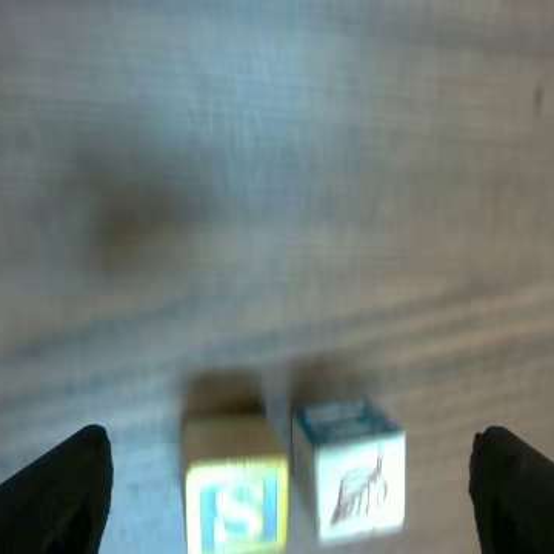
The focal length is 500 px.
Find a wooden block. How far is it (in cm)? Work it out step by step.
Location: (236, 470)
Opposite edges: (184, 486), (287, 483)
Apparent span = √((287 − 184)² + (486 − 483)²) = 103 px
Real span ≈ 2.9 cm
Depth = focal length × real span ÷ apparent span = 500 × 2.9 ÷ 103 = 14.1 cm
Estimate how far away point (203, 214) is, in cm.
15.6
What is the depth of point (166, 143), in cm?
15.0
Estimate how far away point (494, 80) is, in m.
0.17
